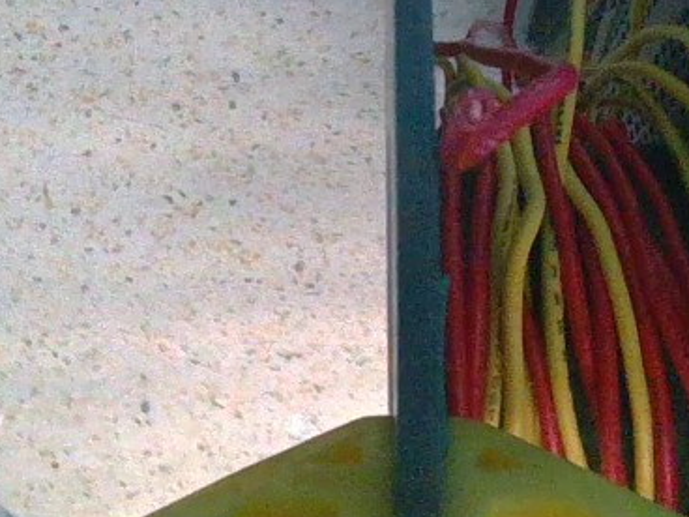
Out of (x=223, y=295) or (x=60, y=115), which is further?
(x=223, y=295)

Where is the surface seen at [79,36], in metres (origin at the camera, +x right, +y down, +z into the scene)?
(-0.104, -0.088, 0.289)

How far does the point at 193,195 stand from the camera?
0.305 meters

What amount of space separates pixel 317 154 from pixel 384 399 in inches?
4.46

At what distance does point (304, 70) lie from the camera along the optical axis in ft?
0.999

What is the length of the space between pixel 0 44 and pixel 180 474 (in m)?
0.188

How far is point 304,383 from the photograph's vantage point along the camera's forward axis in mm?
325

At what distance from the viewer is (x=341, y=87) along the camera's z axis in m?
0.308

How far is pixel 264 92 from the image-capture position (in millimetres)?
303

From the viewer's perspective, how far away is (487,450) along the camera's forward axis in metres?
0.082

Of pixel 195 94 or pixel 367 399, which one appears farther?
pixel 367 399

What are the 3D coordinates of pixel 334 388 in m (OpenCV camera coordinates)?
(-0.004, 0.056, 0.328)

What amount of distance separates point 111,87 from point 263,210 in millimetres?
78

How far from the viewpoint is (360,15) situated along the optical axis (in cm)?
30.4

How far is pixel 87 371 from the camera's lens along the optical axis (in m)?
0.310

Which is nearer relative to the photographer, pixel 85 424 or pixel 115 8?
pixel 115 8

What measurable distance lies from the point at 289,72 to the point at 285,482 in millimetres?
249
